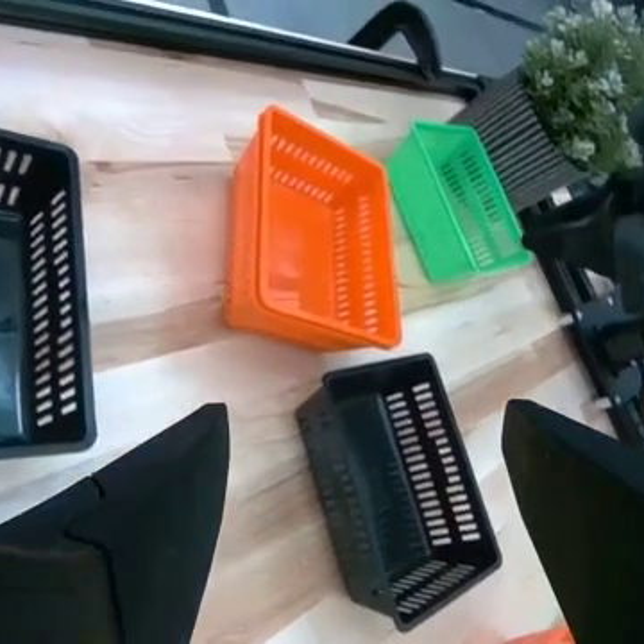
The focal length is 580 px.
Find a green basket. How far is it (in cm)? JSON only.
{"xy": [448, 247], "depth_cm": 53.4}
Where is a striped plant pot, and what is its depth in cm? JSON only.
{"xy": [535, 170], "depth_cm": 59.8}
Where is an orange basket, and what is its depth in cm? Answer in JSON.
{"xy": [310, 296], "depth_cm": 44.6}
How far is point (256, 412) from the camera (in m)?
0.381
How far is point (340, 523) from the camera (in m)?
0.371
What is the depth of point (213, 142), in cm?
43.9
